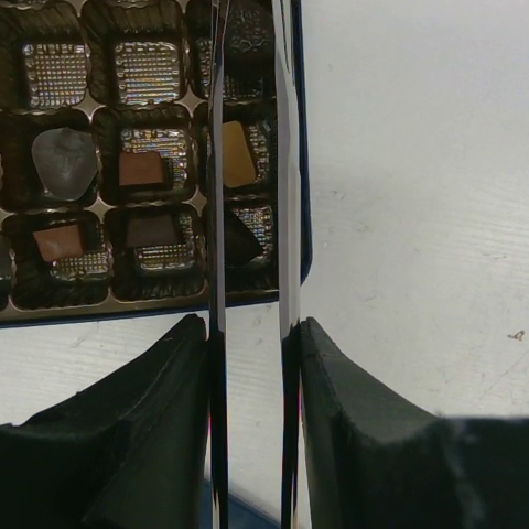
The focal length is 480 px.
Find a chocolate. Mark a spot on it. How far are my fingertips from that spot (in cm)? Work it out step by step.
Where the fingertips would meet: at (252, 324), depth ≈ 14.9 cm
Chocolate: at (58, 241), depth ≈ 21.6 cm
Forward = object depth − fingertip depth = 21.6 − 14.9 = 6.7 cm
Right of the fingertips ≈ -9.0 cm
Down from the fingertips ≈ -3.0 cm
Straight-line distance = √(forward² + right² + down²) = √(6.7² + (-9.0)² + (-3.0)²) = 11.6 cm
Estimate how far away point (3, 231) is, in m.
0.204
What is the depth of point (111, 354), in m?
0.269
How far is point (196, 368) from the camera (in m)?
0.113
